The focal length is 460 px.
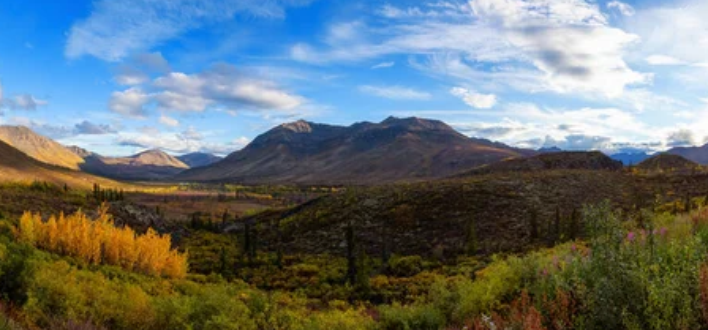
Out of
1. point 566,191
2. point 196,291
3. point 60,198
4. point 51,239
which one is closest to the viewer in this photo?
point 196,291

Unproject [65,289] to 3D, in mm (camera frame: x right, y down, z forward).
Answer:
(-5956, 2583, 9095)

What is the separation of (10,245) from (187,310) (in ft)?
31.6

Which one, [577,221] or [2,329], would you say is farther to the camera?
[577,221]

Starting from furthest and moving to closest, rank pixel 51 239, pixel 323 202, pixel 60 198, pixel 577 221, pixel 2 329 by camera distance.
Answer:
1. pixel 323 202
2. pixel 60 198
3. pixel 577 221
4. pixel 51 239
5. pixel 2 329

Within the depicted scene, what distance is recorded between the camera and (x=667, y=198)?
1524 inches

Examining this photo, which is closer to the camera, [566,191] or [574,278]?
[574,278]

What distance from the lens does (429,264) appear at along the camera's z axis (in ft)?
96.9

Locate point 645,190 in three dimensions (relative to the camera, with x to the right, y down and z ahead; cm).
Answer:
(2707, 243, 4469)

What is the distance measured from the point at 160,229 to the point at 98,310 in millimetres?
37687

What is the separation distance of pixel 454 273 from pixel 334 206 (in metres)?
30.4

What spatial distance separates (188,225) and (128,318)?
49.0m

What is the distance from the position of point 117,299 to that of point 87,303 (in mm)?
608

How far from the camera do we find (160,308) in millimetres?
8487

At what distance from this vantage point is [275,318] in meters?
8.97

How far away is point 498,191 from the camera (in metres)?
45.4

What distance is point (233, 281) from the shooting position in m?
24.6

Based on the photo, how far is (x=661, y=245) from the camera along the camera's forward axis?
286 inches

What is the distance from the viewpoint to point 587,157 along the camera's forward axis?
253 feet

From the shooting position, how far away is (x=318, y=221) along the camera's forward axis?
162 feet

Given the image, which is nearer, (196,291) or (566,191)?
(196,291)

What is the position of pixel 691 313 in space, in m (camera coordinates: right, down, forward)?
(3.10, 1.38, 4.41)

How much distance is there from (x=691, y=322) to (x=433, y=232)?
115 ft
